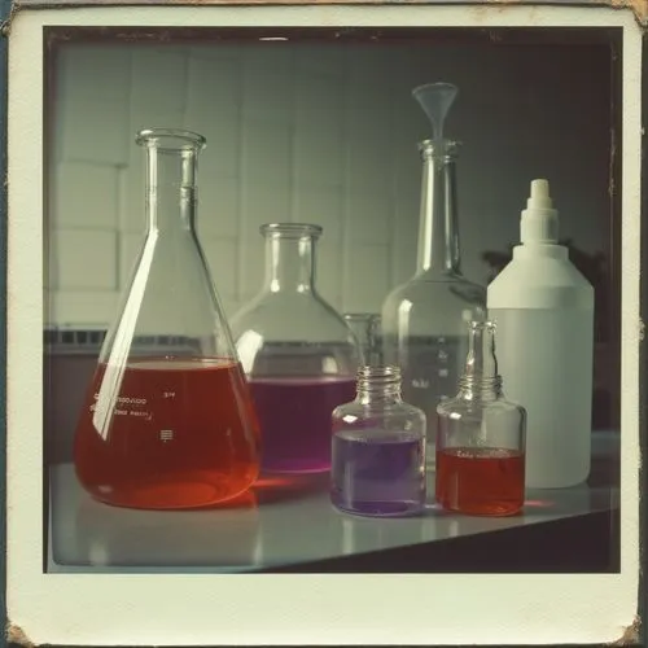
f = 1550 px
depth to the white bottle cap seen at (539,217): 94.1 cm
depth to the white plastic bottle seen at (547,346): 93.8 cm
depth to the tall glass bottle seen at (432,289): 100.4 cm
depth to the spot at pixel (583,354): 93.6 cm
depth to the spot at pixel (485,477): 89.8 cm
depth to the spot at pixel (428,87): 99.4 cm
